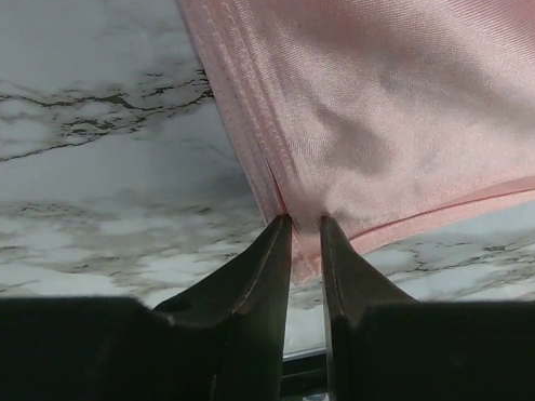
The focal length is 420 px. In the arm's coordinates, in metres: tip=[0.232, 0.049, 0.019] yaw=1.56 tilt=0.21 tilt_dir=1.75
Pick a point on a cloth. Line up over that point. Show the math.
Cloth: pixel (422, 68)
Spot straight below the gripper: (303, 219)
Offset right in the picture ≈ 0.035 m
Offset up in the picture ≈ 0.057 m
Picture right, in the arm's axes = (cos(yaw), sin(yaw)) = (cos(1.56), sin(1.56)) = (0.011, 1.000)
Picture up, in the arm's axes = (-sin(yaw), cos(yaw)) = (-1.000, 0.011)
Move = offset right × picture right + offset up × picture up = 0.035 × (0.011, 1.000) + 0.057 × (-1.000, 0.011) = (-0.057, 0.036) m
New position = tip + move = (0.232, 0.049) + (-0.057, 0.036) = (0.175, 0.085) m
Distance to move = √((-0.057)² + 0.036²) = 0.067 m
Lined up before moving (within 0.02 m)? 0.067 ≥ 0.02, so no
